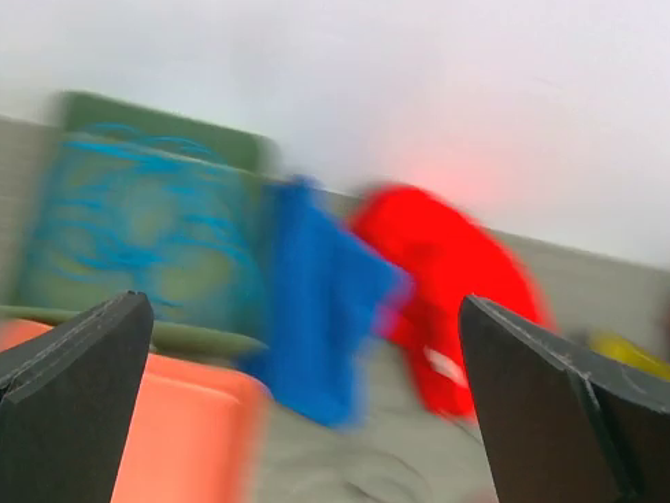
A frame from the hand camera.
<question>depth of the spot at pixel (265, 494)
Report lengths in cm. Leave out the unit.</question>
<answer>42.6</answer>
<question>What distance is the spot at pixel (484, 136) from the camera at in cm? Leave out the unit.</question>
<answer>49.1</answer>
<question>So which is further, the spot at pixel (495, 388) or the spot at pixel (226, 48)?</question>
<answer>spot at pixel (226, 48)</answer>
